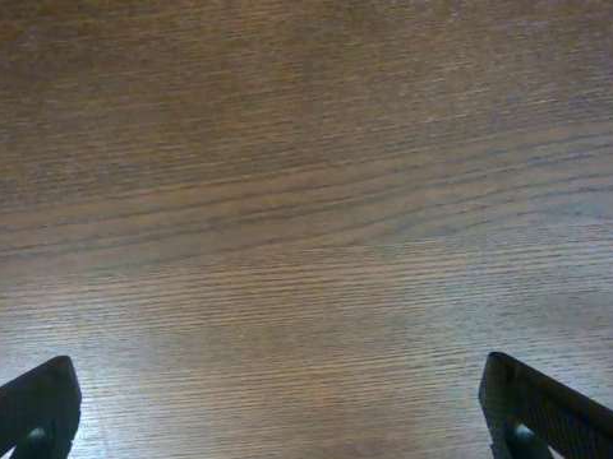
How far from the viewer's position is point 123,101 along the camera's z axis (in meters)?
0.156

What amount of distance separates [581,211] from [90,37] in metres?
0.212

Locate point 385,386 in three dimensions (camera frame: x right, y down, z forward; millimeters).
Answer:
(37, 74, 196)

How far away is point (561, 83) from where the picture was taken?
17.1 cm

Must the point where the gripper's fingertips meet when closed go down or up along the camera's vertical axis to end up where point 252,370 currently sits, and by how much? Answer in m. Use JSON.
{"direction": "down", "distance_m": 0.030}

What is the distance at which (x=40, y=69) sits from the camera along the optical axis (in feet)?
0.495

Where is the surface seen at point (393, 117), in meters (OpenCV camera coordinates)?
(0.035, -0.045, 0.168)

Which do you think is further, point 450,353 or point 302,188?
point 450,353

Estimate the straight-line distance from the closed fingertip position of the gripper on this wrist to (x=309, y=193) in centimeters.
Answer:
9.1

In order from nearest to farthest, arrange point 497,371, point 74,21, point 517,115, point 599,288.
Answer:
1. point 497,371
2. point 74,21
3. point 517,115
4. point 599,288

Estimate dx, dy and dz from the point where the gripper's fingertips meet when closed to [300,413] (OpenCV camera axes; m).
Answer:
(0.003, 0.053, 0.100)

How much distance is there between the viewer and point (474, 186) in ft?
0.582

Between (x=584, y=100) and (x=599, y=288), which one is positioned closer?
(x=584, y=100)

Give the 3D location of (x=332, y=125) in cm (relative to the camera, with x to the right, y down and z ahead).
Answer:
(1.0, -4.1, 16.6)

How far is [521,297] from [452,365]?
4.4 cm

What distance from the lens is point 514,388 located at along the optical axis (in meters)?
0.085

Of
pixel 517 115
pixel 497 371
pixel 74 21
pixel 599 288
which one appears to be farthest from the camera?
pixel 599 288

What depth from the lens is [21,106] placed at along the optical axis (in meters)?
0.153

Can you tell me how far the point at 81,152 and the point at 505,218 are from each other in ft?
0.582

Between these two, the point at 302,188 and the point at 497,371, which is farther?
the point at 302,188

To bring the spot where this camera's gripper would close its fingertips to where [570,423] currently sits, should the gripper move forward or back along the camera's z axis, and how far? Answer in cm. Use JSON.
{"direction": "back", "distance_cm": 2.5}

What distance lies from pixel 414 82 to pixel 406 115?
0.51 inches

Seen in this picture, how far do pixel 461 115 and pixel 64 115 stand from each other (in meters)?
0.157

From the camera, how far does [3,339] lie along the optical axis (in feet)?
0.568

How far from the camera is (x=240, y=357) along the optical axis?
18.6 cm

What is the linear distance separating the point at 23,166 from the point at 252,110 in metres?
0.094

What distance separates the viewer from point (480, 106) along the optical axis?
0.170 m
